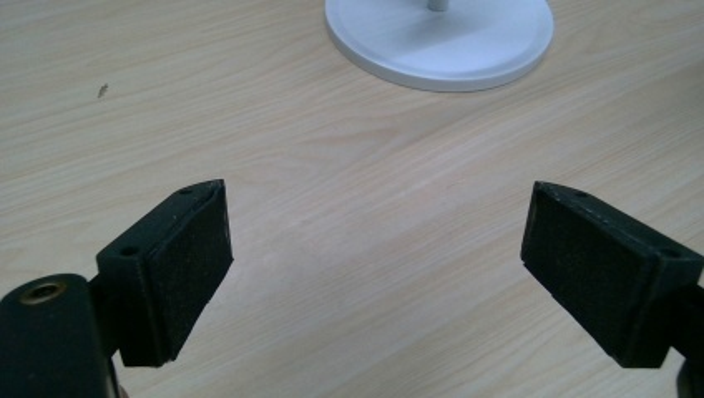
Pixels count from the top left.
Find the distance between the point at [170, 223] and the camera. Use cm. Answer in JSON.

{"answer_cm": 7.7}

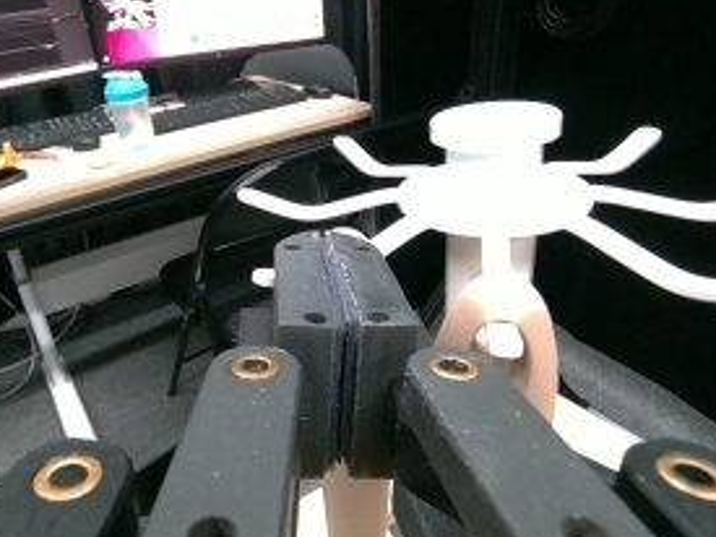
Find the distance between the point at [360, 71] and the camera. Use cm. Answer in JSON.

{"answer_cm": 183.4}

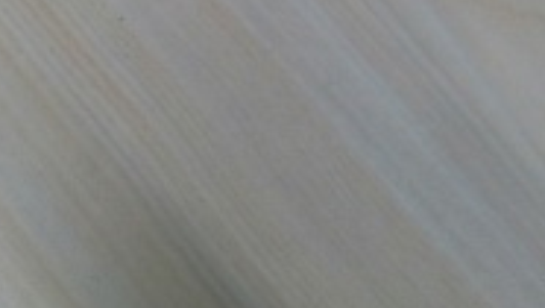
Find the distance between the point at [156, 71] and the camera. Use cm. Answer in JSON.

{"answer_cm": 17.1}

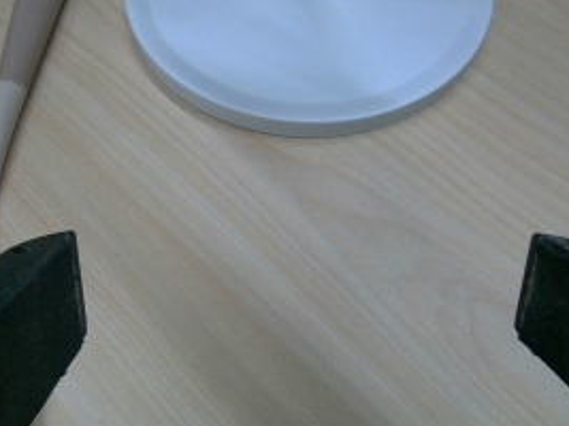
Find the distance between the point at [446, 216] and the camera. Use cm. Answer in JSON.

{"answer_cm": 22.0}

